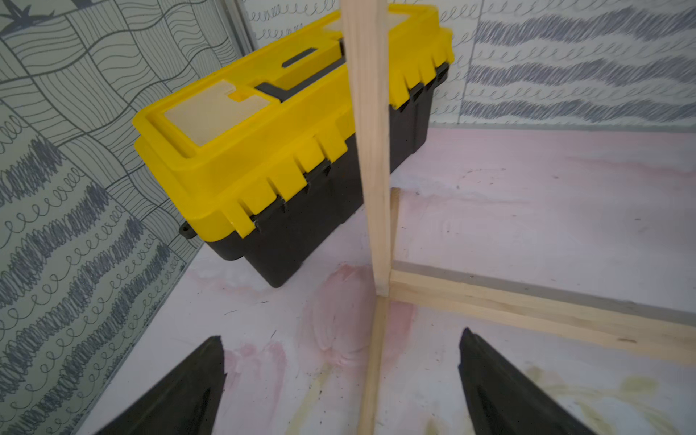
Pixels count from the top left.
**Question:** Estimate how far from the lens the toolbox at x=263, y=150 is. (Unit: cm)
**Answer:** Its depth is about 18.5 cm.

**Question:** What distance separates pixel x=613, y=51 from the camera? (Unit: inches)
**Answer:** Looks like 13.0 in.

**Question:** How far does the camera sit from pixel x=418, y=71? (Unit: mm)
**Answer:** About 271 mm from the camera.

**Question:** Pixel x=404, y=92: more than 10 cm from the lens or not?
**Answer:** yes

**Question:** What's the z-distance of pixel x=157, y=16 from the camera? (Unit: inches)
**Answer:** Estimated at 12.5 in.

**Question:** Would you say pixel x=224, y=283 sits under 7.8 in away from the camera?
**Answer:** no

